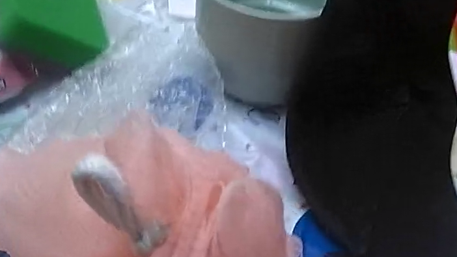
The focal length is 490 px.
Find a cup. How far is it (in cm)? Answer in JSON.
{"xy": [256, 19], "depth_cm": 22.6}
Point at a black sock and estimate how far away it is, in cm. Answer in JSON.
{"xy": [381, 105], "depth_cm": 25.6}
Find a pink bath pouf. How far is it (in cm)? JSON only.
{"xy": [139, 240], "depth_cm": 12.8}
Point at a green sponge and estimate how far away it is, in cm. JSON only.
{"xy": [43, 1], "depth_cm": 27.8}
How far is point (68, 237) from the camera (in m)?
0.138
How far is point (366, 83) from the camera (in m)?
0.247
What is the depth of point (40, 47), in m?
0.270
